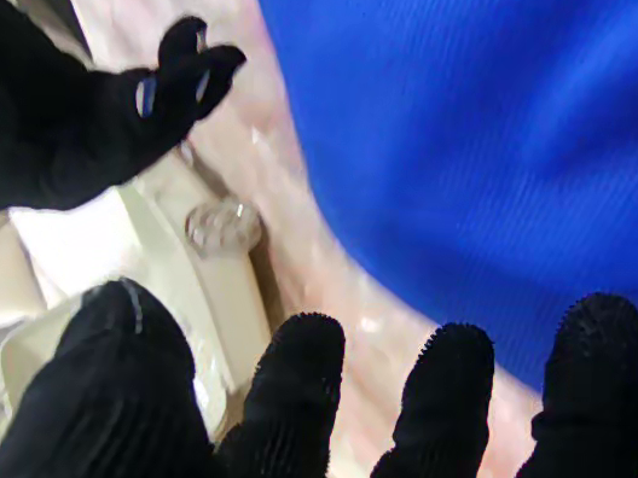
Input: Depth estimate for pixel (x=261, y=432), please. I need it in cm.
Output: ~12 centimeters
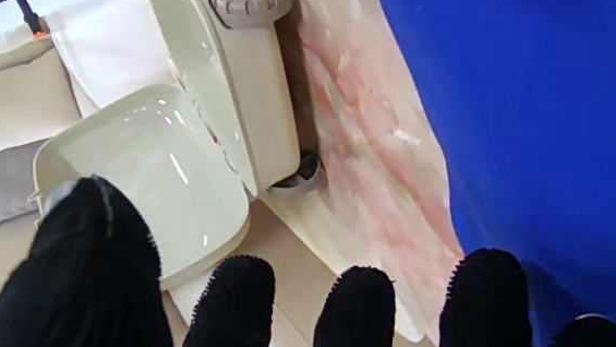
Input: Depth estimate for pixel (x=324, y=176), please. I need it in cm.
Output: ~53 centimeters
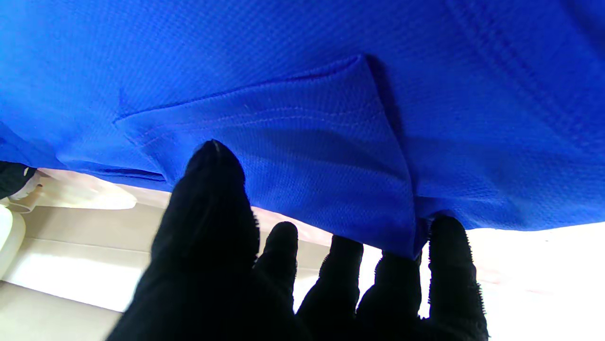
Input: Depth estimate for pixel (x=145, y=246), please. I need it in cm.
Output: ~37 centimeters
